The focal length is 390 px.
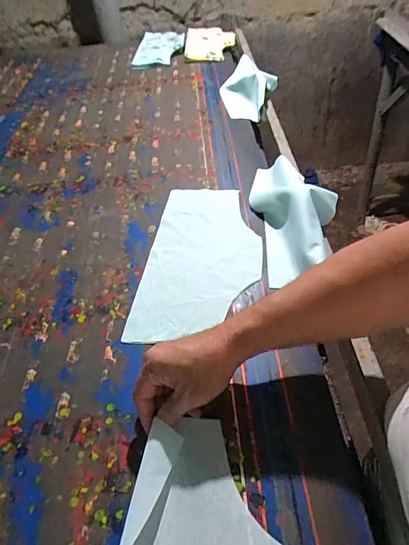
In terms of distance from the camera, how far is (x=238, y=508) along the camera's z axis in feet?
1.283

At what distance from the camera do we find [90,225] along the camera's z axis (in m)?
0.712

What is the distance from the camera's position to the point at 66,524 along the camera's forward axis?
1.306 feet

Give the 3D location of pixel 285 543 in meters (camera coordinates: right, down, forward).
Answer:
(0.076, 0.255, 0.371)

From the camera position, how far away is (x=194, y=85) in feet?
3.632

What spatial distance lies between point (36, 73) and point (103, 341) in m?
1.080

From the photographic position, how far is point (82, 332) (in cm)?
55.7

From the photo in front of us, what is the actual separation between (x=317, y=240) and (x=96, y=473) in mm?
421

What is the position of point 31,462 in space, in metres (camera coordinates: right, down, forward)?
(-0.194, 0.213, 0.442)

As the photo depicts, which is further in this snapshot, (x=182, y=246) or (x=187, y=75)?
(x=187, y=75)

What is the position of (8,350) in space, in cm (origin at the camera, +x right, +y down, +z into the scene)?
(-27.3, 10.8, 55.0)

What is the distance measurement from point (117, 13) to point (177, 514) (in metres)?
2.013

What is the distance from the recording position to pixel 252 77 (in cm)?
97.7

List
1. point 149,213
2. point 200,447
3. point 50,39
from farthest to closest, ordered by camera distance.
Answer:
point 50,39, point 149,213, point 200,447

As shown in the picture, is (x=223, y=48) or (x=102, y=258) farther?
(x=223, y=48)

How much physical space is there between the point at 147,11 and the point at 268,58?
0.600 m

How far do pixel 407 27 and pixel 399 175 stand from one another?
102.8cm

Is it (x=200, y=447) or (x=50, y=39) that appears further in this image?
(x=50, y=39)

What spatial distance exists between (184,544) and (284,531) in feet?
0.316

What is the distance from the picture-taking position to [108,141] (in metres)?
0.930

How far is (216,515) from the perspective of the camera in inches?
15.30

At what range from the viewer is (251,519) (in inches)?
15.15

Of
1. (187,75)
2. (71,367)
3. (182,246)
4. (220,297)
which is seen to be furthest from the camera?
(187,75)
